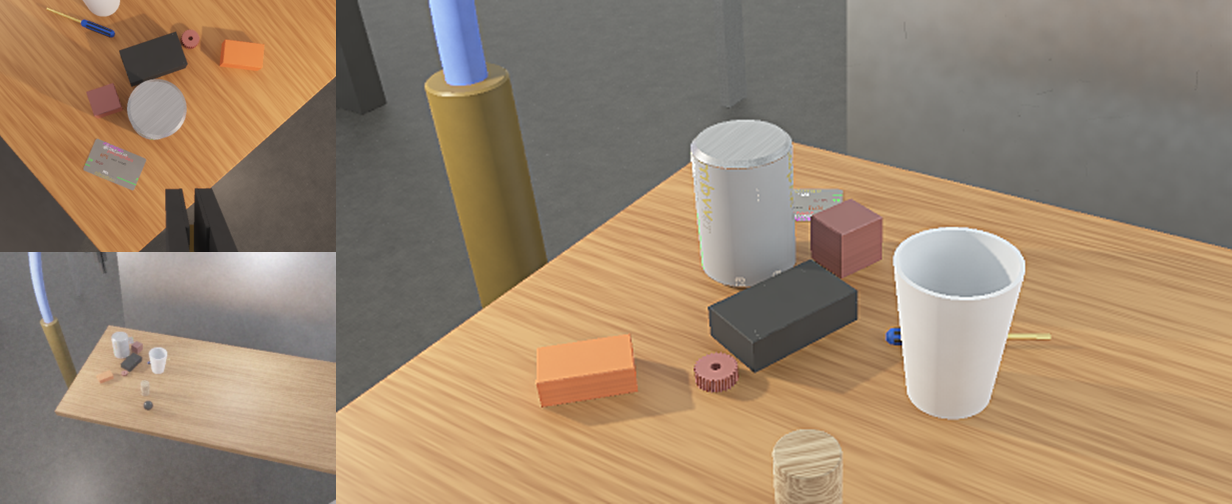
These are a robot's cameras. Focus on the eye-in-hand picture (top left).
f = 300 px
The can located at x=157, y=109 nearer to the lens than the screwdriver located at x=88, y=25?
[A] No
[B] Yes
B
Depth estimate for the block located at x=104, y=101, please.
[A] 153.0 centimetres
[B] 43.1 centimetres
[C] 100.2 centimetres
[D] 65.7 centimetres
B
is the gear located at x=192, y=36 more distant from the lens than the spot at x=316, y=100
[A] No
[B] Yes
A
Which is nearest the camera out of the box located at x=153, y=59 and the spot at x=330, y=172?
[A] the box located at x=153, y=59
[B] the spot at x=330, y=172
A
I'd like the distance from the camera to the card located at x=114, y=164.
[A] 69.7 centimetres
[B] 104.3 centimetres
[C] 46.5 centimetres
C
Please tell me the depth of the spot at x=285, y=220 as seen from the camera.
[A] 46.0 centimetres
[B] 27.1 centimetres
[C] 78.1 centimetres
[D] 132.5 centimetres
D
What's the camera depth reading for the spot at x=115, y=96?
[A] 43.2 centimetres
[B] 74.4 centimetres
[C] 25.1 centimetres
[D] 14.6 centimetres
A
